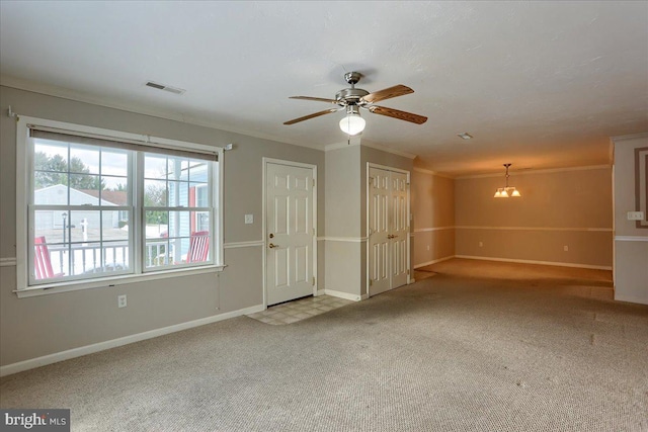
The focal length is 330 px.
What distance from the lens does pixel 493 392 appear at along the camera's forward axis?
2352mm

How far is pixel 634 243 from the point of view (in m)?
4.71

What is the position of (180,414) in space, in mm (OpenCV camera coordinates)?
(-923, 1279, 2123)

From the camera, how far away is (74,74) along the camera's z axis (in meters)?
2.59

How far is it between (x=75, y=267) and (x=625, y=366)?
4858mm

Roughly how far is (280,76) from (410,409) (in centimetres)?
260

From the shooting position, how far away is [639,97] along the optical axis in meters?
3.15

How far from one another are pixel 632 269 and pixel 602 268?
3.14 m

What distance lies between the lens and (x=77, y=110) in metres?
3.00

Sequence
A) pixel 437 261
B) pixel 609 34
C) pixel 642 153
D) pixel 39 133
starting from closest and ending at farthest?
1. pixel 609 34
2. pixel 39 133
3. pixel 642 153
4. pixel 437 261

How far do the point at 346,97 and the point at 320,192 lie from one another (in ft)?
9.11

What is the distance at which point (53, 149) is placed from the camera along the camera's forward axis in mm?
2930

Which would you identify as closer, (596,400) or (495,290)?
(596,400)

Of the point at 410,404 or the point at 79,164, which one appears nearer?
the point at 410,404

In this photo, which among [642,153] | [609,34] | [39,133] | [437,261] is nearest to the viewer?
[609,34]

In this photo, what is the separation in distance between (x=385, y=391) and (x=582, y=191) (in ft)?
25.4

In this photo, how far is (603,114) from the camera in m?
3.66

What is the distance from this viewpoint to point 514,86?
2854 mm

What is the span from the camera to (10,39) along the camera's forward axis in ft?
6.80

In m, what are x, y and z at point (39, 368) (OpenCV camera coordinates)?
(-2.37, 1.28, 2.75)

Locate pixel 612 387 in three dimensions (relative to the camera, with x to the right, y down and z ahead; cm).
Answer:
(209, 125, 239)

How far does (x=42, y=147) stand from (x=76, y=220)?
0.68 m

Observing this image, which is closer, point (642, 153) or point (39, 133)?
point (39, 133)
